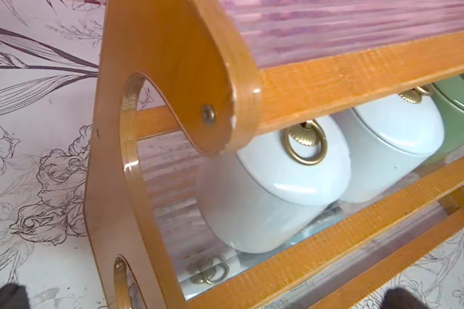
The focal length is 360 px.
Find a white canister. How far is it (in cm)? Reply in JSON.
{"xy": [268, 187], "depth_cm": 18.1}
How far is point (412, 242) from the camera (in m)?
0.454
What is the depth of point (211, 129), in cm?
11.6
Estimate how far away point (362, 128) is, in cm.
23.5
